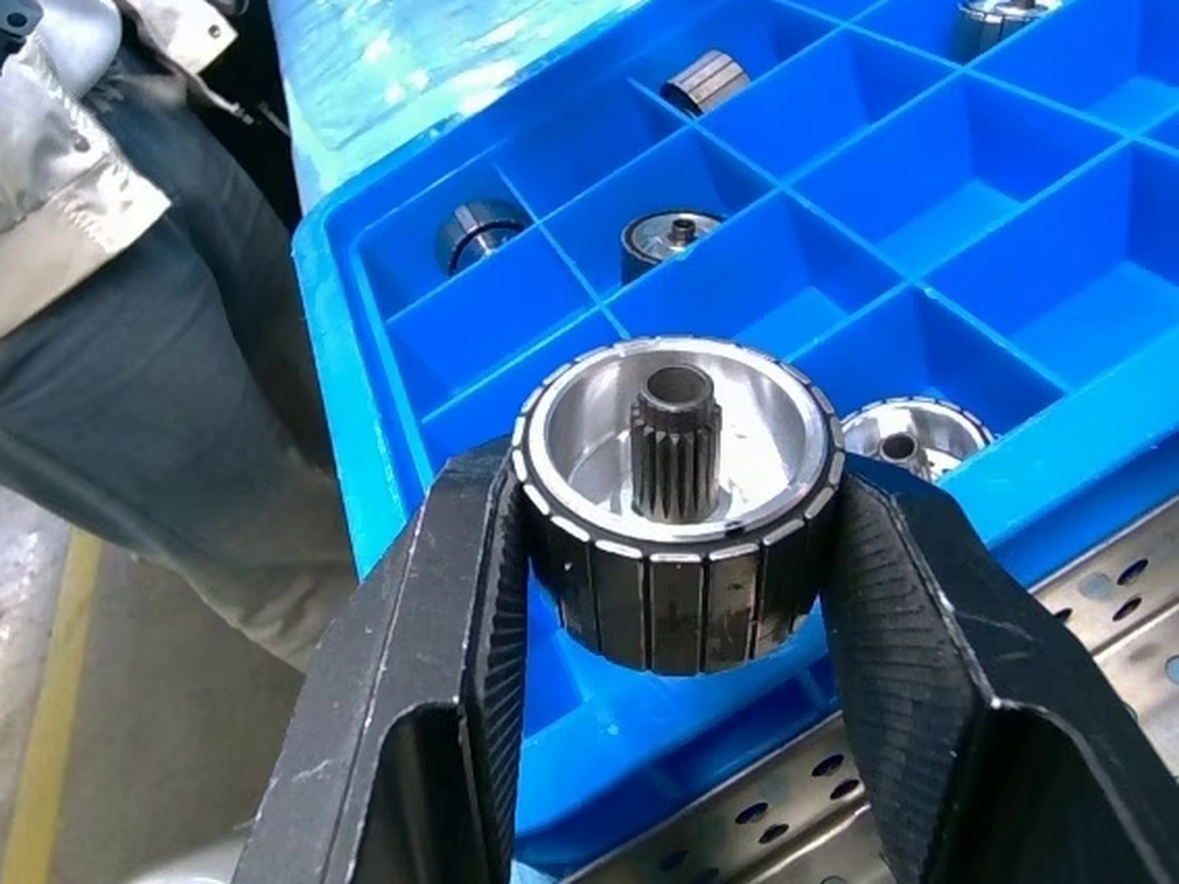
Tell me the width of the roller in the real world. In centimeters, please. 3.2 centimeters
